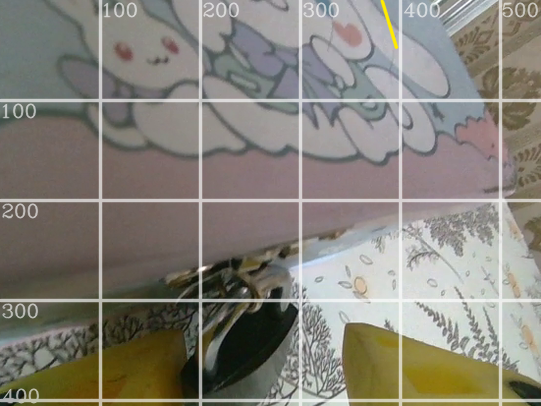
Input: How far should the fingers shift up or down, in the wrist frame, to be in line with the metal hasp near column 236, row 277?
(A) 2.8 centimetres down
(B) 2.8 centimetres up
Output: (B)
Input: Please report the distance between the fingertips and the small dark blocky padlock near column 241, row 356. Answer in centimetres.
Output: 0.9 centimetres.
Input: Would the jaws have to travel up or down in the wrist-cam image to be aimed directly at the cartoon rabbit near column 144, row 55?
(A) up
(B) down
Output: (A)
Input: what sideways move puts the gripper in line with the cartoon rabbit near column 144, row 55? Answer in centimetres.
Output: 1.5 centimetres left.
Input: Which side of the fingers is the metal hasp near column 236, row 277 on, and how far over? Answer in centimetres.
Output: 0.6 centimetres left.
